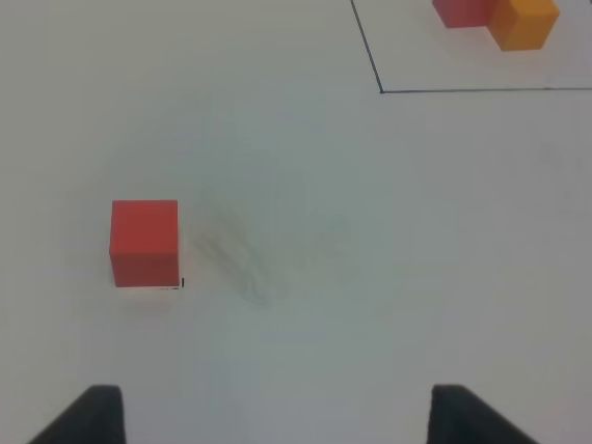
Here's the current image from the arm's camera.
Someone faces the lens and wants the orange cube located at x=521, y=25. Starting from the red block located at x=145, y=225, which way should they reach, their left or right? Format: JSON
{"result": "left"}
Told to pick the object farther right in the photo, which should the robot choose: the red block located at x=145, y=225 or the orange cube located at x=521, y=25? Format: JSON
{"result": "the orange cube"}
